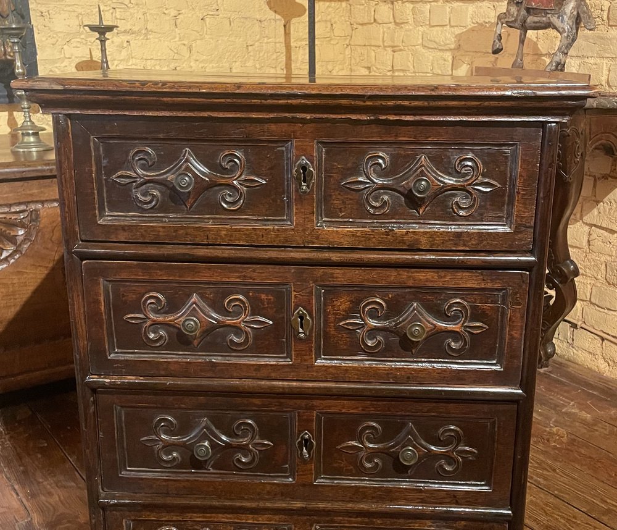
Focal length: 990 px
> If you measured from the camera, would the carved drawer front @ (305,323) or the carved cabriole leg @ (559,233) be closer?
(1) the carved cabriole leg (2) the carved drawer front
2
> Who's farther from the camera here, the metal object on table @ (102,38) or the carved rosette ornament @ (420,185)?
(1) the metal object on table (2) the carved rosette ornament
1
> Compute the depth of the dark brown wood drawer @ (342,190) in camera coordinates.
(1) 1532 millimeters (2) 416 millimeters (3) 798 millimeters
1
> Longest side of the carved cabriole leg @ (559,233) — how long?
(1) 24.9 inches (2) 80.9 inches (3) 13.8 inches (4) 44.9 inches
1
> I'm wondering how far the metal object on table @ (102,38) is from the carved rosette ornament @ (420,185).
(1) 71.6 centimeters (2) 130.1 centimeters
2
